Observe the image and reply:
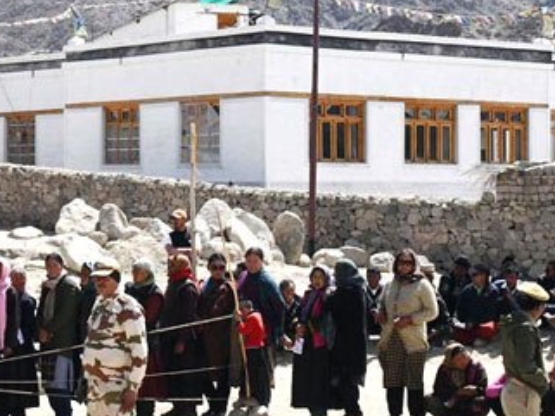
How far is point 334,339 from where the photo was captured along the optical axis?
38.2 ft

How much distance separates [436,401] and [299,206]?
13150 mm

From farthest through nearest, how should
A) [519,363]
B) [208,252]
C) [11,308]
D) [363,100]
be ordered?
[363,100], [208,252], [11,308], [519,363]

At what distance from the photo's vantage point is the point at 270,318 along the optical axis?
1211cm

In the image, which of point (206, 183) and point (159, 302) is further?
point (206, 183)

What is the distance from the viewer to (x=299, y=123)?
92.9 ft

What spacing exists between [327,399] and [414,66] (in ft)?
60.7

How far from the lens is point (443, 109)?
30.4m

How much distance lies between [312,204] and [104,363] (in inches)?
601

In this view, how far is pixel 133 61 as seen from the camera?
30923mm

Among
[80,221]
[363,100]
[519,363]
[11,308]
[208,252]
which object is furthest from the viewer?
[363,100]

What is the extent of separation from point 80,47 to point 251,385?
2144 cm

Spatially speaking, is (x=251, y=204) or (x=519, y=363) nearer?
(x=519, y=363)

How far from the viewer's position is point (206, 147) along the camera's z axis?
29477 mm

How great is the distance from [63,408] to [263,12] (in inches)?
856

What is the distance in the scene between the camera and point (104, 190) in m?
27.2

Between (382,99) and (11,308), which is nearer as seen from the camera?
(11,308)

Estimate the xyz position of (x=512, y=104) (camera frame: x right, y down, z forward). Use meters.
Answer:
(4.90, -2.17, 31.14)

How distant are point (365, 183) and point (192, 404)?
1712 cm

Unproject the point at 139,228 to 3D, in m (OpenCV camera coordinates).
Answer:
(-2.21, 0.33, 23.69)

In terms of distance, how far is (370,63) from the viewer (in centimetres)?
2905

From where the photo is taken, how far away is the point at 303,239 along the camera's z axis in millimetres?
23284

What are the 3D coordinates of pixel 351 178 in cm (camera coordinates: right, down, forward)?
(143, -57, 2868)
